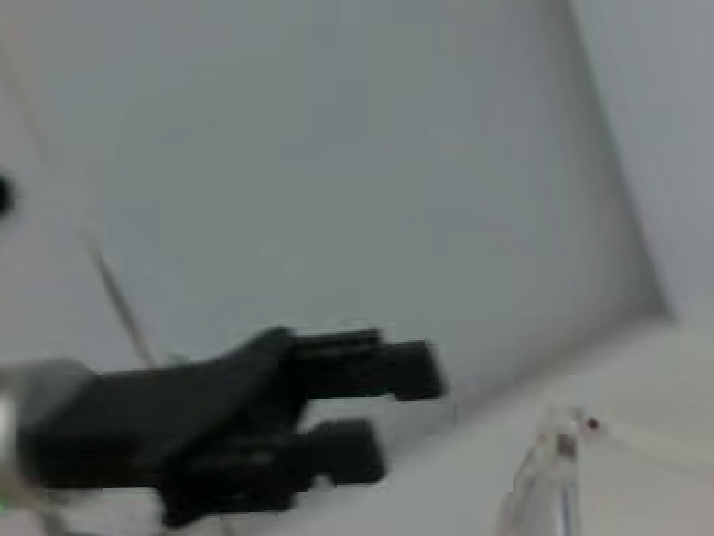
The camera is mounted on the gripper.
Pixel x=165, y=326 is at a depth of 72 cm.
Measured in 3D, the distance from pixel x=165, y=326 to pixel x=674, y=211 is 35 cm.
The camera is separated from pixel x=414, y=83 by 74 cm.
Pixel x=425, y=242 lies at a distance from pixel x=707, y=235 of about 18 cm.
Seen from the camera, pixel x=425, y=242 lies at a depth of 78 cm.
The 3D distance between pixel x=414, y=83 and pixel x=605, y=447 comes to 26 cm.
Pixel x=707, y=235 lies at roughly 74 cm from the camera.
